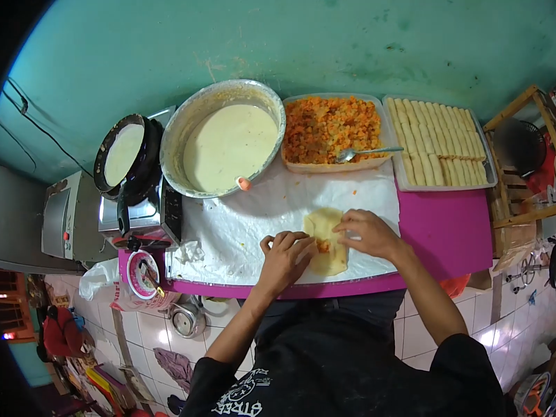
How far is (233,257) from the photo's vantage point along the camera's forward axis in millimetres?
503

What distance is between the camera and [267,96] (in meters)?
0.460

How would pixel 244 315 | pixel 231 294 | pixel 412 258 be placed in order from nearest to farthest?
pixel 412 258 → pixel 244 315 → pixel 231 294

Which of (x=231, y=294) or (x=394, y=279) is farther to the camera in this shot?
(x=231, y=294)

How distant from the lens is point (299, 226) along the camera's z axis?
49.8cm

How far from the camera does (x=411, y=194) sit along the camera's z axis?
465mm

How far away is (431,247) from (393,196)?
17.7 cm

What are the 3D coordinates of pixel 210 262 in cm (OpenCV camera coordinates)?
(-17.2, 13.5, 51.1)

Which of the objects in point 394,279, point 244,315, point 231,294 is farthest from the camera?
point 231,294

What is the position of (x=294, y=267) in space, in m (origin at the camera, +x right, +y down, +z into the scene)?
(0.032, 0.119, 0.418)

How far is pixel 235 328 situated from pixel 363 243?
30.8 centimetres

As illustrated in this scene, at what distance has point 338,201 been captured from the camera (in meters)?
0.501

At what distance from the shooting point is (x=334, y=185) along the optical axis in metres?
0.506

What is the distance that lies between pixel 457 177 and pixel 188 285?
31.47 inches

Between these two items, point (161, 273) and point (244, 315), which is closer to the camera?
point (244, 315)

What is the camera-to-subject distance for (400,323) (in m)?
0.939

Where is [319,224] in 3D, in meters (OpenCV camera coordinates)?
(0.097, 0.037, 0.495)

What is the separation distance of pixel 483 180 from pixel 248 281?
0.740 metres

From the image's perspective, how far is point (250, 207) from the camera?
525 mm

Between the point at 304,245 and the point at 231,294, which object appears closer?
the point at 304,245

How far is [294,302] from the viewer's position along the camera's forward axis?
0.514m

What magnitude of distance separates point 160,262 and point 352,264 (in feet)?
1.689

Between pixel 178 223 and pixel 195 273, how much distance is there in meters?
0.133
